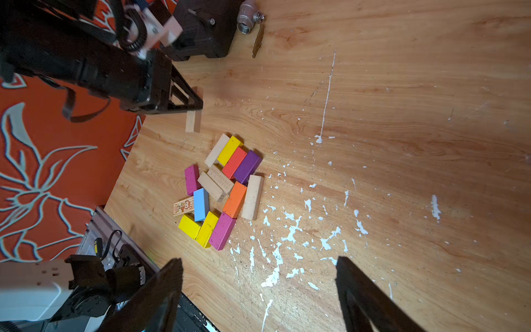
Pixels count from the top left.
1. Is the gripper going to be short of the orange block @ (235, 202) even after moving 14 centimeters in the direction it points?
Yes
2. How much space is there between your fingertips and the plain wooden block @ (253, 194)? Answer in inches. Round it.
Distance is 10 inches.
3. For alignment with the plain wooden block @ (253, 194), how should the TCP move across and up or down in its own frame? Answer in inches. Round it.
It's 1 inch to the left and 4 inches down.
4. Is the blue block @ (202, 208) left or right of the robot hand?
The blue block @ (202, 208)? left.
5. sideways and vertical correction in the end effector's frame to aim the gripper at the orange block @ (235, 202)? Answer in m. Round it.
Aligning the claw with the orange block @ (235, 202) in the gripper's own frame takes 0.05 meters to the left and 0.13 meters down.
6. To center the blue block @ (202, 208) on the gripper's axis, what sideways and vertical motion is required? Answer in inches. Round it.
The alignment correction needed for the blue block @ (202, 208) in gripper coordinates is 5 inches to the left and 6 inches down.
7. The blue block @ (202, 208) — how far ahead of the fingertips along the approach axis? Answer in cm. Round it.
Close to 24 centimeters.
